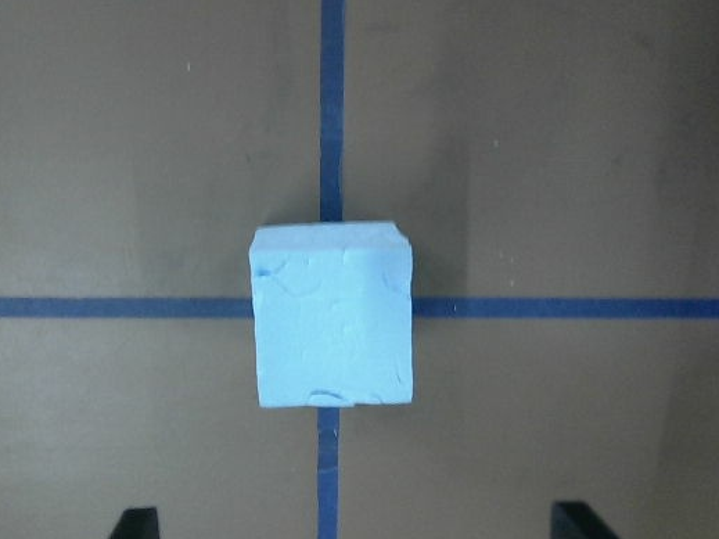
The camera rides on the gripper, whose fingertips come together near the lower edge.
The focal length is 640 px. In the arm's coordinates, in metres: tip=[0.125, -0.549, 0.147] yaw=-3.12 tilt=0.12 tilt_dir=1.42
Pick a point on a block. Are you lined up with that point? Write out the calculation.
Block: pixel (330, 283)
Going straight down, the gripper lands at: (340, 391)
Gap right in the picture ≈ -0.004 m
Gap up in the picture ≈ 0.043 m
Picture right, in the arm's axes = (cos(yaw), sin(yaw)) = (cos(-3.12), sin(-3.12)) = (-1.000, -0.022)
Picture up, in the arm's axes = (-sin(yaw), cos(yaw)) = (0.022, -1.000)
Move = gap right × picture right + gap up × picture up = -0.004 × (-1.000, -0.022) + 0.043 × (0.022, -1.000) = (0.005, -0.043) m
Goal = tip + move = (0.125, -0.549) + (0.005, -0.043) = (0.130, -0.592) m
Distance to move = √(0.005² + (-0.043)²) = 0.043 m
Lined up (within 0.02 m)? 0.043 ≥ 0.02, so no
